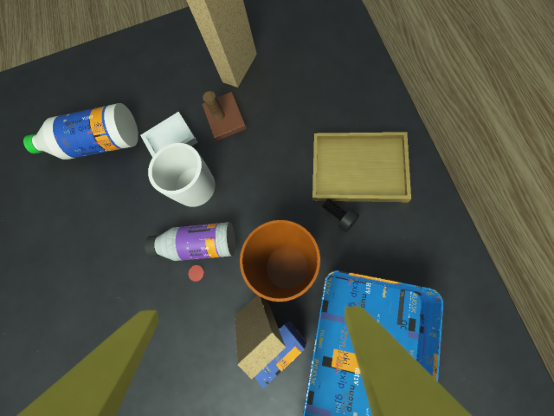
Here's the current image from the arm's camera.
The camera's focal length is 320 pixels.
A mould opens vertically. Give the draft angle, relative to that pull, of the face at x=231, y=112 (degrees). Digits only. 90
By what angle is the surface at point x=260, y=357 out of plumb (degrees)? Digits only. 66
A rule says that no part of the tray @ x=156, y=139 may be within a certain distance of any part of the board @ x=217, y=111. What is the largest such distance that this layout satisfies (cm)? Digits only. 3
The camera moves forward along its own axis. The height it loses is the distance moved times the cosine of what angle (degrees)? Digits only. 18
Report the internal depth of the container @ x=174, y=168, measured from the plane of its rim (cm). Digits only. 7
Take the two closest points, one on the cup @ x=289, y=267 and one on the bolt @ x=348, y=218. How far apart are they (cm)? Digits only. 6
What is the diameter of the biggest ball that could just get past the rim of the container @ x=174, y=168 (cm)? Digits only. 6
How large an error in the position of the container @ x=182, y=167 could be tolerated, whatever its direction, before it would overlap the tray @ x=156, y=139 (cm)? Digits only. 3
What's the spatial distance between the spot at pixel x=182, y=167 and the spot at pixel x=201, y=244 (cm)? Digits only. 14
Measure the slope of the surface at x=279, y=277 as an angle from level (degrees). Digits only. 0
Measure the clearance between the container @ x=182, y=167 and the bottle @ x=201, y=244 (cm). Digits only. 3
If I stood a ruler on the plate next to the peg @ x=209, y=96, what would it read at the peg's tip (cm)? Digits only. 5
